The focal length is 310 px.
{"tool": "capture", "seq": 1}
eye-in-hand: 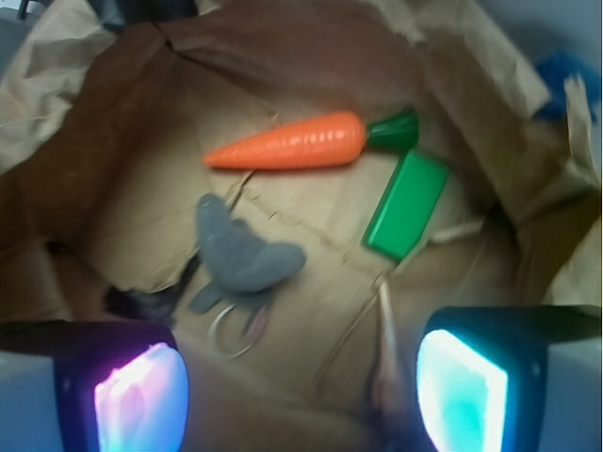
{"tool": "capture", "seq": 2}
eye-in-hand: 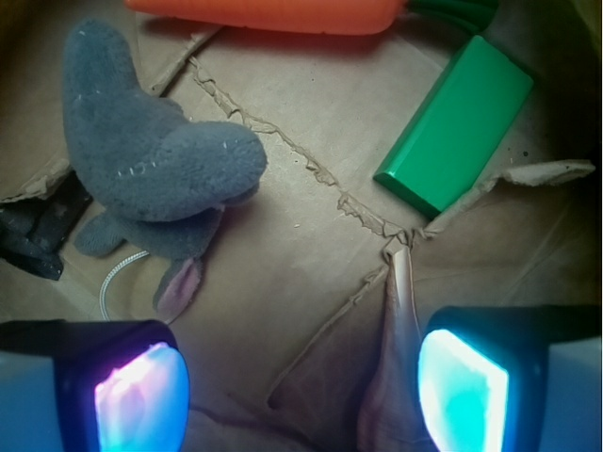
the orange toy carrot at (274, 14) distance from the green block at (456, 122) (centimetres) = 7.2
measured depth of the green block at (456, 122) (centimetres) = 10.4
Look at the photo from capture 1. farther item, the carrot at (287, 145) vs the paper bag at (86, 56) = carrot
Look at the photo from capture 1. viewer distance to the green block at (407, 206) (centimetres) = 18.5
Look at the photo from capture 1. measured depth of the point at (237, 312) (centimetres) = 19.9
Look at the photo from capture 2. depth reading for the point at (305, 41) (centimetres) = 11.8
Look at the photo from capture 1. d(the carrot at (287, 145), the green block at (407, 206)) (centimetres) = 8.0
